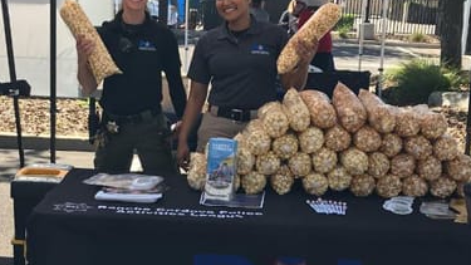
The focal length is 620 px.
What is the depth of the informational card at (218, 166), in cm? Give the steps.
Endpoints: (223, 138), (218, 201)
True span ≈ 26.5 cm
Span in pixels = √((223 - 218)² + (201 - 138)²) = 63 px
Depth = focal length × true span / span in pixels = 620 × 26.5 / 63 = 260.8 cm
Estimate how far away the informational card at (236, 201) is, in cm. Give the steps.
Endpoints: (199, 201), (264, 200)
True span ≈ 27.6 cm
Span in pixels = √((264 - 199)² + (201 - 200)²) = 65 px
Depth = focal length × true span / span in pixels = 620 × 27.6 / 65 = 263.3 cm
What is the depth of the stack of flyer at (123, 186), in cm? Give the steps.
Endpoints: (84, 183), (163, 187)
True span ≈ 35.2 cm
Span in pixels = √((163 - 84)² + (187 - 183)²) = 79 px
Depth = focal length × true span / span in pixels = 620 × 35.2 / 79 = 276.3 cm
